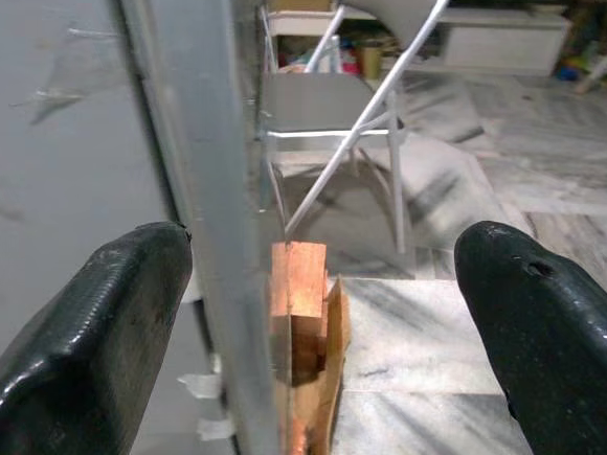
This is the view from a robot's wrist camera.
how far away is point (341, 286) from the camera in this shot
[A] 79 inches
[B] 155 inches
[C] 40 inches
[D] 303 inches
Answer: [C] 40 inches
What's the camera's distance to point (17, 84)?
[A] 7 inches
[B] 2 inches
[C] 3 inches
Answer: [A] 7 inches
Looking at this photo, what's the depth of point (114, 123)?
[A] 7 inches
[B] 4 inches
Answer: [A] 7 inches
